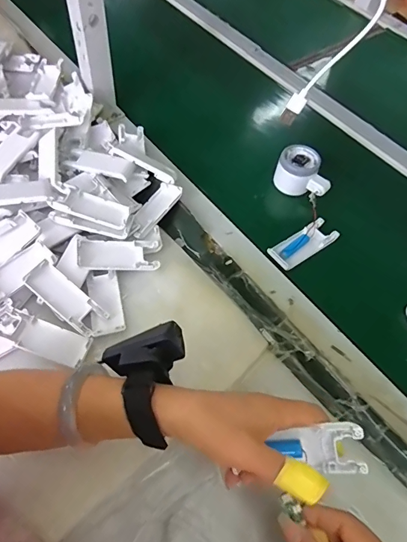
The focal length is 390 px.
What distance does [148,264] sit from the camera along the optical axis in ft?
1.650

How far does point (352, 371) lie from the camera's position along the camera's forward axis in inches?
18.36

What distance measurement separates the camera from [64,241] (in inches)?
19.88

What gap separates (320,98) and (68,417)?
70.3 cm

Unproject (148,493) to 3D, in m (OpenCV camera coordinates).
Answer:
(-0.055, 0.222, 0.380)

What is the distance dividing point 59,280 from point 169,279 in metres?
0.133

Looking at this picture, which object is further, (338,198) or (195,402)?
(338,198)

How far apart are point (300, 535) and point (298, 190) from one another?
45.5 centimetres

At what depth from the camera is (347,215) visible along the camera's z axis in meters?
0.609

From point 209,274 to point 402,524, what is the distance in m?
0.333

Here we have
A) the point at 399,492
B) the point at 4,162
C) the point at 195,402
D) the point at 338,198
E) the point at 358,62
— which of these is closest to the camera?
the point at 195,402

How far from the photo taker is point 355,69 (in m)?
0.819

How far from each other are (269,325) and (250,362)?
58mm

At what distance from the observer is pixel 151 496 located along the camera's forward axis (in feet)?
1.243

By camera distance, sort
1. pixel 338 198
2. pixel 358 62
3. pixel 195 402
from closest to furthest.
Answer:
pixel 195 402, pixel 338 198, pixel 358 62

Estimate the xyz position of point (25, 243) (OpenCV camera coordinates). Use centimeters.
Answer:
(-22.4, -3.4, 48.2)

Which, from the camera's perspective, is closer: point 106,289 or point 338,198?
point 106,289

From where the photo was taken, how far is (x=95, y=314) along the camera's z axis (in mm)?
456

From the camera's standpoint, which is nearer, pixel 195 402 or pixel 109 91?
pixel 195 402

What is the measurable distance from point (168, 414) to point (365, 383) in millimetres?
271

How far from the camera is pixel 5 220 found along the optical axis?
1.584 feet

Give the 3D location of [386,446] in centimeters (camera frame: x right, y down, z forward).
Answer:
(19.3, 18.7, 42.4)

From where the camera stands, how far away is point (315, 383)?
17.93 inches
